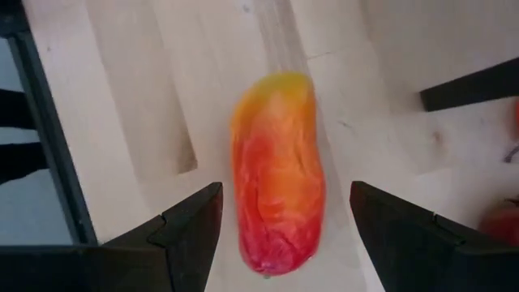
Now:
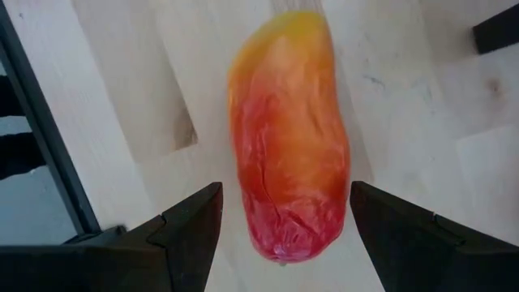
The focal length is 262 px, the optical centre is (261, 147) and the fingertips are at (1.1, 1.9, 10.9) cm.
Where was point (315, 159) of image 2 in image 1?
[298, 189]
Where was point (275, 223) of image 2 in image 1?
[264, 240]
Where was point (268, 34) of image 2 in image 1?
[266, 88]
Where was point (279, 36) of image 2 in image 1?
[274, 91]
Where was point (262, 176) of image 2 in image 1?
[255, 200]
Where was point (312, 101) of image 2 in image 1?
[298, 143]
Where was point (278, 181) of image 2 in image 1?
[268, 205]
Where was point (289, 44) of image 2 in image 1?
[282, 98]
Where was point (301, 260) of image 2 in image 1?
[283, 272]
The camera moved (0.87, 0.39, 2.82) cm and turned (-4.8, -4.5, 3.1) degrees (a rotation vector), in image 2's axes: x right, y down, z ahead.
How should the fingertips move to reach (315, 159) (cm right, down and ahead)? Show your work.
In image 1: (298, 189)
Lens distortion: small
Corrected for the turn = (298, 189) rotated by (4.8, 4.5, -3.1) degrees = (320, 165)
Shift in y = 165 - 159 = 6 px, too small to triangulate
Depth by eye ~ 10.6 cm
Right of the camera = (x - centre x) * depth / focal length = (315 - 261) * 10.6 / 262 = 2.2 cm
Down from the camera = (y - centre y) * depth / focal length = (159 - 147) * 10.6 / 262 = 0.5 cm
Offset = (right, down, depth) - fingertips = (2.2, 0.5, 10.6) - (1.1, 1.9, 10.9) = (1.1, -1.4, -0.3) cm
Between the fingers? maybe
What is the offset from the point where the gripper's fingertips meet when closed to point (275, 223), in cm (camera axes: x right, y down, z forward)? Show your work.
In image 1: (264, 240)
Lens distortion: small
Corrected for the turn = (264, 240) rotated by (4.8, 4.5, -3.1) degrees = (289, 215)
Shift in x = 289 - 275 = 14 px
Pixels from centre = 289 - 261 = 28 px
Depth = (focal length * move right - pixels from centre * move ahead) / shift = (262 * 0.87 - 28 * 2.82) / 14 = (227.94 - 78.96) / 14 = 148.98 / 14 = 10.6 cm
Right of the camera = (x - centre x) * depth / focal length = (275 - 261) * 10.6 / 262 = 0.6 cm
Down from the camera = (y - centre y) * depth / focal length = (223 - 147) * 10.6 / 262 = 3.1 cm
Offset = (right, down, depth) - fingertips = (0.6, 3.1, 10.6) - (1.1, 1.9, 10.9) = (-0.5, 1.2, -0.3) cm
Between the fingers? maybe
